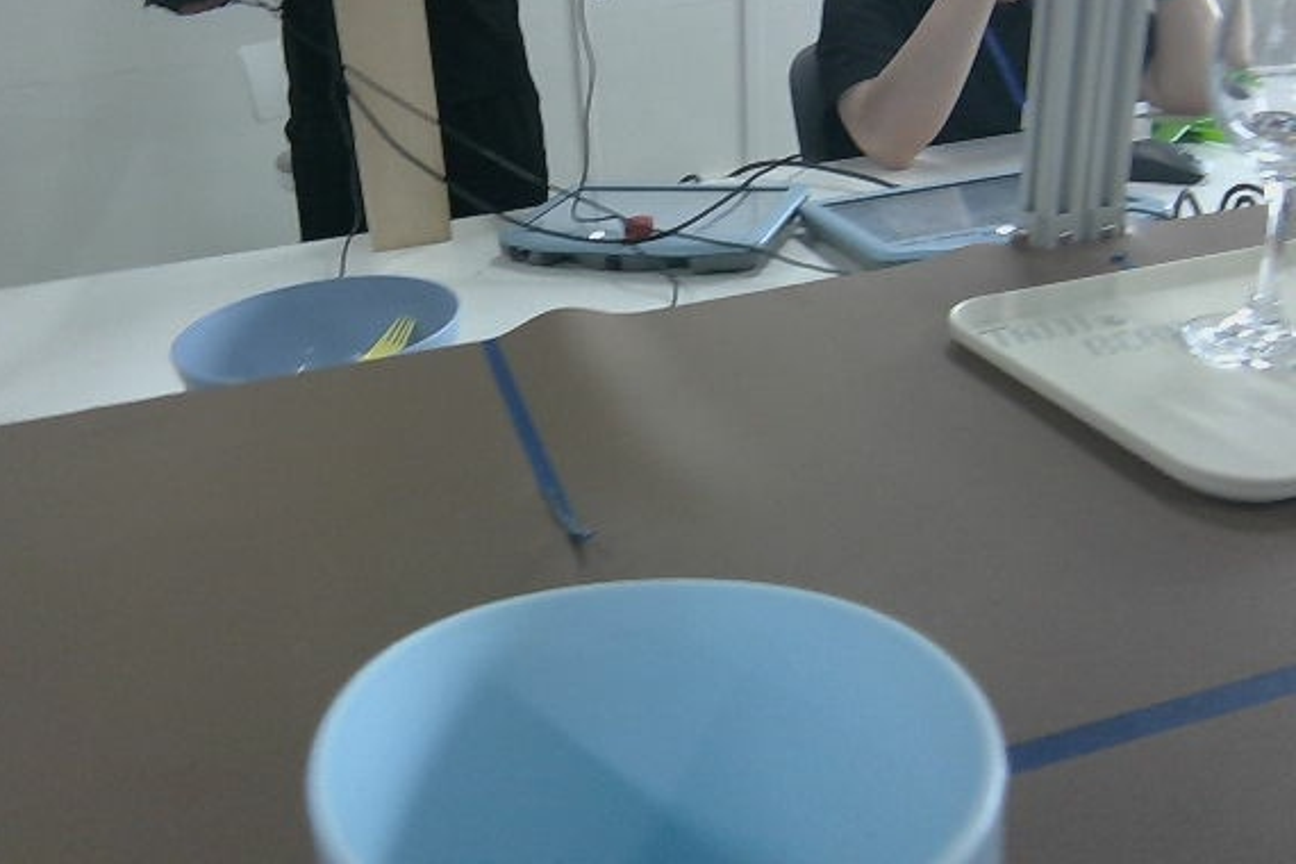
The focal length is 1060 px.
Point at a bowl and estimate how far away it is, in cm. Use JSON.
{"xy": [319, 324], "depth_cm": 80.5}
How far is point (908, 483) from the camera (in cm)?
45.9
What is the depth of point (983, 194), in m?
1.117
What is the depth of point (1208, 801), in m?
0.288
